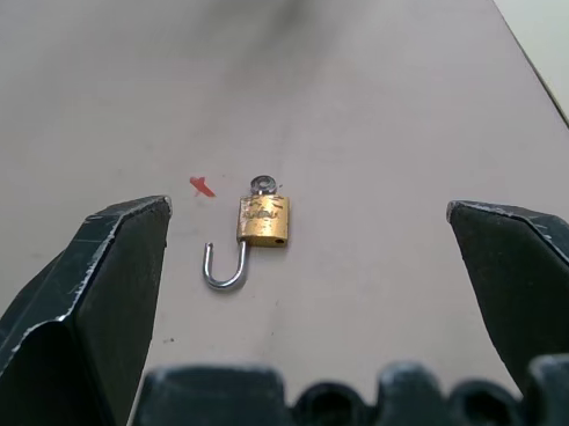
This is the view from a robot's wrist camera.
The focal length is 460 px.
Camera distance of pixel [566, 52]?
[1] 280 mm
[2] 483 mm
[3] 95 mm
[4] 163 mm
[1]
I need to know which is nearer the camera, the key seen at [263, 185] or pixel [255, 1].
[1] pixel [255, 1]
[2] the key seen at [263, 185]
[2]
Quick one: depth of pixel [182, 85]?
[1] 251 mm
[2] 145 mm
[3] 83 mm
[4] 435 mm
[1]
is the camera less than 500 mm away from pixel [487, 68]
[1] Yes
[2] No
[1]
